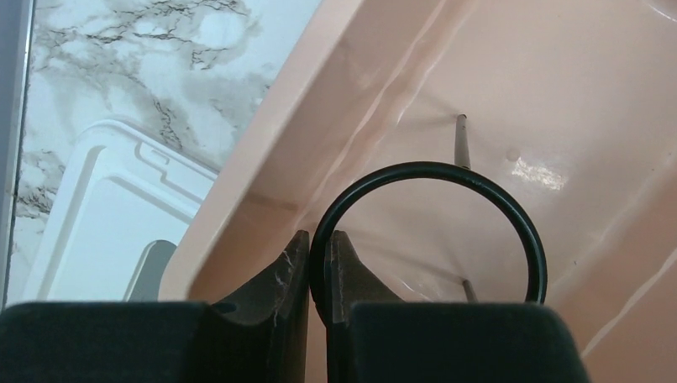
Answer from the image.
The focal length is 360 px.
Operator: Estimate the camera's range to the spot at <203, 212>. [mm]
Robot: 122 mm
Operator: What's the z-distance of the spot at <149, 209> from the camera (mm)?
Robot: 272 mm
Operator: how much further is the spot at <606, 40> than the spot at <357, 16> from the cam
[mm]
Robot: 110 mm
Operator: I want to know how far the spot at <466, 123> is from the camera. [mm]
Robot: 239 mm
